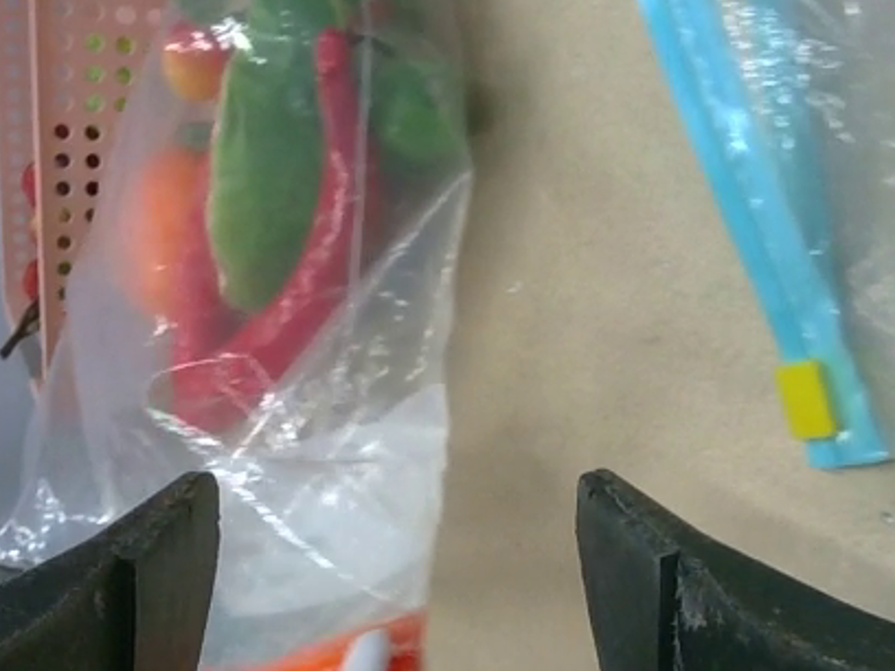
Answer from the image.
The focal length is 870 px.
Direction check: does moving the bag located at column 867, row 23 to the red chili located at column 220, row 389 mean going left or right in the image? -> left
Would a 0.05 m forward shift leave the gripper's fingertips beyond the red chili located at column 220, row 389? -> Nope.
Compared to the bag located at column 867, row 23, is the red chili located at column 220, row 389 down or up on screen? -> down
